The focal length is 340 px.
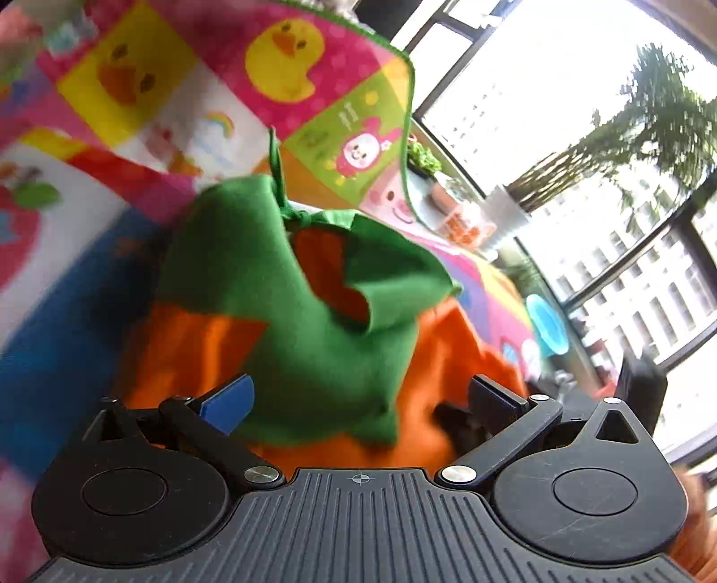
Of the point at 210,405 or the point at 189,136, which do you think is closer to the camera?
the point at 210,405

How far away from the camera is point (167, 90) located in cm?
35.9

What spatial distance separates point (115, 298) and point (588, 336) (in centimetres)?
223.6

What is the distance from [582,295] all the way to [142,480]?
7.219ft

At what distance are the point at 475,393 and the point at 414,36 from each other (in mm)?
3553

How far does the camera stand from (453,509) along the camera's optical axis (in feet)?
0.160

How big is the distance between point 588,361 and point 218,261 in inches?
83.71

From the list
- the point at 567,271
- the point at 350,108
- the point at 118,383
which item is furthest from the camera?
the point at 567,271

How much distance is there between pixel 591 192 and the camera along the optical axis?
64.86 inches

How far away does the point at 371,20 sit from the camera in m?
0.760

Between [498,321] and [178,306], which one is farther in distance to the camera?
[498,321]

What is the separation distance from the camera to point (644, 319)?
152.7cm

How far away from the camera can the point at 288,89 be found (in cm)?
40.7

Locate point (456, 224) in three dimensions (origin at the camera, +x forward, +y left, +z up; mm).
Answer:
(1673, -511, 375)

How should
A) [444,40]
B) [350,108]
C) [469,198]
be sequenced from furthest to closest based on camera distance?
1. [444,40]
2. [469,198]
3. [350,108]

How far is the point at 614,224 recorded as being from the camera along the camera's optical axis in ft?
5.120

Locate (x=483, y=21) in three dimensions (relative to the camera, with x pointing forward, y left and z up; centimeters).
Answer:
(192.9, -103.3, 227.1)

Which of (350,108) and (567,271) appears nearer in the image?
(350,108)

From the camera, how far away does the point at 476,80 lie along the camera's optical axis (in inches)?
86.71

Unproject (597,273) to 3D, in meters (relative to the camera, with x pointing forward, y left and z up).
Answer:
(1.690, -1.475, 0.143)

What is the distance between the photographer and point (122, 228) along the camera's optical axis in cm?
19.6

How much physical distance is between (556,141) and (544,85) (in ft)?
1.513
